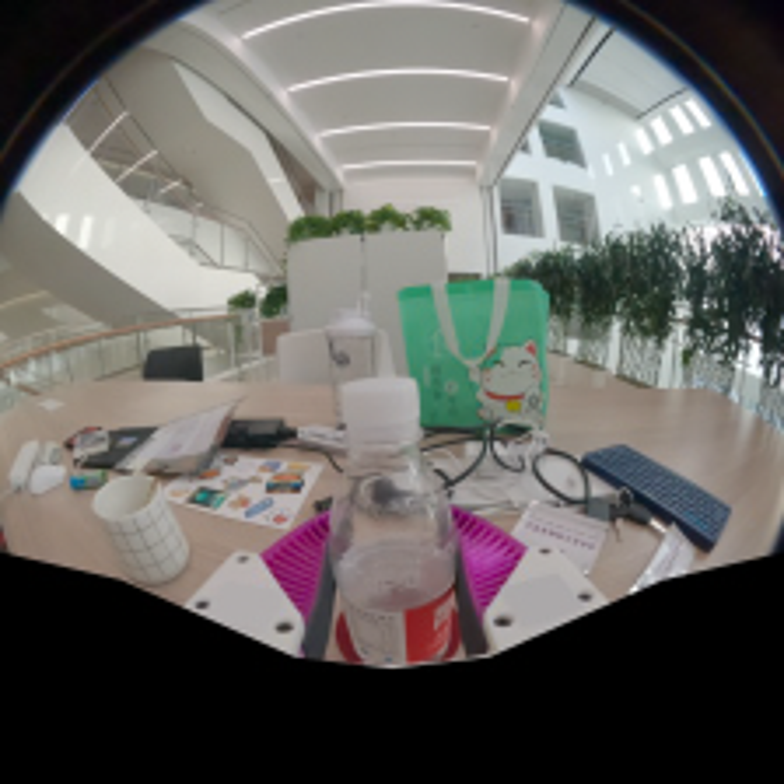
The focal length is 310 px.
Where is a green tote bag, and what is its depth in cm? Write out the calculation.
Location: (474, 351)
Opposite edges: (474, 285), (474, 425)
Apparent span = 425 − 285 = 140 px
True span ≈ 22.8 cm
Distance from the camera = focal length × true span / apparent span = 310 × 22.8 / 140 = 50.5 cm
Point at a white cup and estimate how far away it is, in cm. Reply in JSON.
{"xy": [166, 547], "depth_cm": 17.0}
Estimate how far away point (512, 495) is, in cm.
31.9
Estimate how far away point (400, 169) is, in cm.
562.6
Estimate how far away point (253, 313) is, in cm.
306.9
